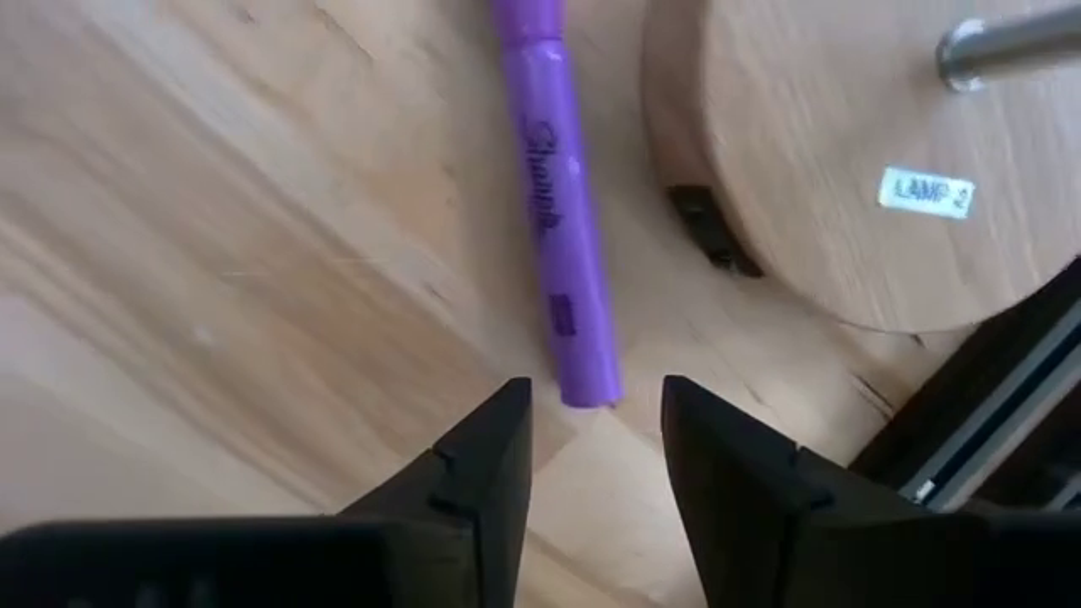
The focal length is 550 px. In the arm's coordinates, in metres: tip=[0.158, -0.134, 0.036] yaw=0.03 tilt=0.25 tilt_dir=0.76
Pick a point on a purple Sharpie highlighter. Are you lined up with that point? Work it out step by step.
Purple Sharpie highlighter: pixel (554, 193)
Where the gripper would land: (564, 345)
Error right in the image ≈ -0.003 m
Error up in the image ≈ 0.040 m
Image right, in the arm's axes = (cos(yaw), sin(yaw)) = (cos(0.03), sin(0.03)) = (1.000, 0.030)
Image up, in the arm's axes = (-sin(yaw), cos(yaw)) = (-0.030, 1.000)
Move = error right · image right + error up · image up = -0.003 · (1.000, 0.030) + 0.040 · (-0.030, 1.000) = (-0.004, 0.040) m
Goal = tip + move = (0.158, -0.134) + (-0.004, 0.040) = (0.154, -0.094) m
Length of the move = √((-0.004)² + 0.040²) = 0.040 m
Lined up (within 0.02 m)? 0.040 ≥ 0.02, so no
